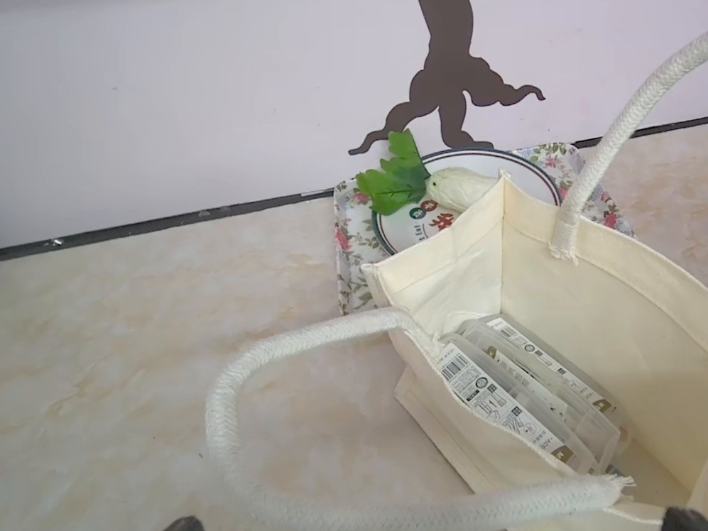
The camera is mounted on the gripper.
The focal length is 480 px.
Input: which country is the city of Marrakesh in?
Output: Marrakesh is in Morocco.
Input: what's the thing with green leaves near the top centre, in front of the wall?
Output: A white vegetable, possibly fake
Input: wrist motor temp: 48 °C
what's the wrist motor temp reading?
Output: 48 °C
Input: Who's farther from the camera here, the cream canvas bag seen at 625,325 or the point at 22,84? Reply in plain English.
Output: Of the cream canvas bag seen at 625,325 and the point at 22,84, the one with the larger depth is the point at 22,84.
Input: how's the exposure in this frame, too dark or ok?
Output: It's bright enough, with the pale wall looking a bit washed out.
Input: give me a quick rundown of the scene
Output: An open cream bag with thick rope handles sits on a beige marbled surface, with clear plastic cases with printed labels inside. Behind it, a white vegetable with green leaves rests on a plate on a floral tray. The wall behind is pale with a dark tree-root shape on it.
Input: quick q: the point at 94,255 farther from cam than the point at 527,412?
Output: Yep.
